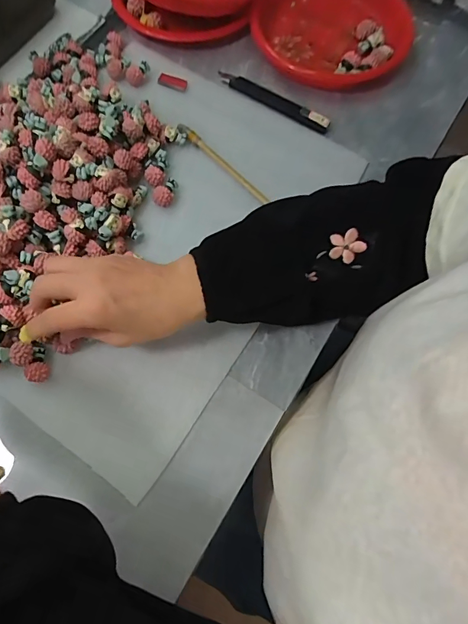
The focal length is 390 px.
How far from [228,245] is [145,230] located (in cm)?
11.2

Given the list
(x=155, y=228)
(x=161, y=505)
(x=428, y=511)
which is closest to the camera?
(x=428, y=511)

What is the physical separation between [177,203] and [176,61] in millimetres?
196

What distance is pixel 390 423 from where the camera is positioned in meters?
0.240

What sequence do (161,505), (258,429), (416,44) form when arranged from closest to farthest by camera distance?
(161,505) < (258,429) < (416,44)

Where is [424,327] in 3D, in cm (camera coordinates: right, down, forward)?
(10.6, 1.0, 25.2)

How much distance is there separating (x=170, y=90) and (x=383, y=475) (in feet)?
1.411

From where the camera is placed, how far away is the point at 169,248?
375 millimetres

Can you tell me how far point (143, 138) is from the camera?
38.8 centimetres

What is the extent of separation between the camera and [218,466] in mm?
319

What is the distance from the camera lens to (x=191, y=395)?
336mm

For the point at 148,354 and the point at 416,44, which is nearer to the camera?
the point at 148,354

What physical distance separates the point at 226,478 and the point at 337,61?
1.566 ft

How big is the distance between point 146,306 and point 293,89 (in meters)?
0.355

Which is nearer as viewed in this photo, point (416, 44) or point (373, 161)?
point (373, 161)

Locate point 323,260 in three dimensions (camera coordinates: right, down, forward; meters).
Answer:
(0.061, -0.037, 0.304)

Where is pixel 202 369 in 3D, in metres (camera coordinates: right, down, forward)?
(-0.032, 0.052, 0.345)

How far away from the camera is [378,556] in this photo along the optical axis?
18.9cm

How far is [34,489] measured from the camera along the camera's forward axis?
11.02 inches

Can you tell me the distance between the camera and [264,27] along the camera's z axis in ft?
1.594

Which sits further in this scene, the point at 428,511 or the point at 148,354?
the point at 148,354

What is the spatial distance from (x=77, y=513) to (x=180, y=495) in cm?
11.4

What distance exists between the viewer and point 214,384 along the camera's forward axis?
0.342m
